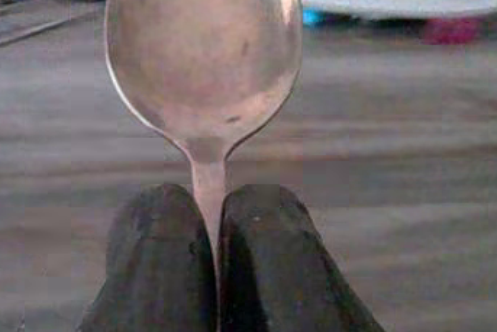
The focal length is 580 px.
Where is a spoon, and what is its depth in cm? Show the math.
Pixel: (203, 9)
Edge pixels: (107, 59), (300, 59)
Size in the image = 300 − 107 = 193 px
Physical size ≈ 4.3 cm
Distance from the camera = focal length × physical size / size in the image = 580 × 4.3 / 193 = 12.9 cm
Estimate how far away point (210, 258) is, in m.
0.081
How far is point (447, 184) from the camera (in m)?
0.263
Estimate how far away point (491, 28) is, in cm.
45.2
